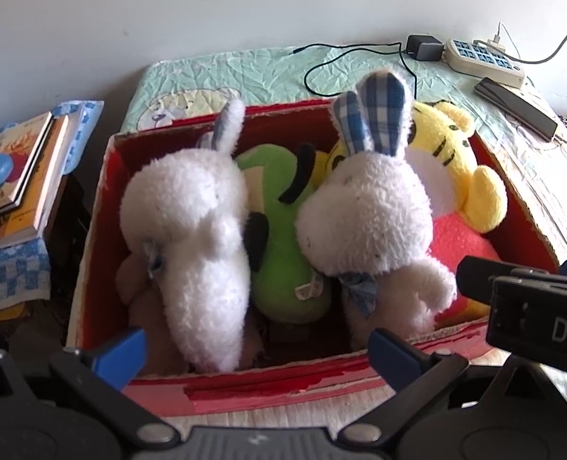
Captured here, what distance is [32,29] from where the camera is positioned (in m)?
0.445

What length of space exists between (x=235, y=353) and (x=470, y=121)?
21.5cm

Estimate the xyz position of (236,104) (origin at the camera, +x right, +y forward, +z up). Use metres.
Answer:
(-0.030, 0.216, 0.082)

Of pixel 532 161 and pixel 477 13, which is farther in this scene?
pixel 477 13

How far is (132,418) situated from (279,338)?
0.613 feet

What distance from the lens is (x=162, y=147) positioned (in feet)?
0.837

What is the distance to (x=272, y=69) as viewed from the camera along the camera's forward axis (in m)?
0.534

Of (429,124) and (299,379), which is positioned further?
(429,124)

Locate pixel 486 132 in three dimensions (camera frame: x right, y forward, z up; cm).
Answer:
(30.2, 44.4, 14.6)

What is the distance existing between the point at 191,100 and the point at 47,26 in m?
0.342

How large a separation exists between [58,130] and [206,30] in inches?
12.06

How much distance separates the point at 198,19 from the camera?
0.521 meters

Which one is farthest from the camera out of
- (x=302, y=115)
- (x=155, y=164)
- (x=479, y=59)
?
(x=479, y=59)

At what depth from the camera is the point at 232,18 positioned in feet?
1.741

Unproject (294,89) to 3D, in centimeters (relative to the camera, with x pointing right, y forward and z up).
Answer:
(1.8, 49.6, 20.9)

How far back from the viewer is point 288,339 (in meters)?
0.242

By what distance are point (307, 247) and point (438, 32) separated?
64.5cm

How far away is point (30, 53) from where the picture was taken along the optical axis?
47.9cm

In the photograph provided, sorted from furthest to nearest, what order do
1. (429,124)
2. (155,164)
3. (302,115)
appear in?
(302,115)
(429,124)
(155,164)

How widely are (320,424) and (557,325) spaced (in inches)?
8.36

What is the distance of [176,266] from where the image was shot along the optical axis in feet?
0.508

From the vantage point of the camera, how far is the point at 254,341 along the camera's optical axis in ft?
0.672

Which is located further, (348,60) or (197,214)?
(348,60)
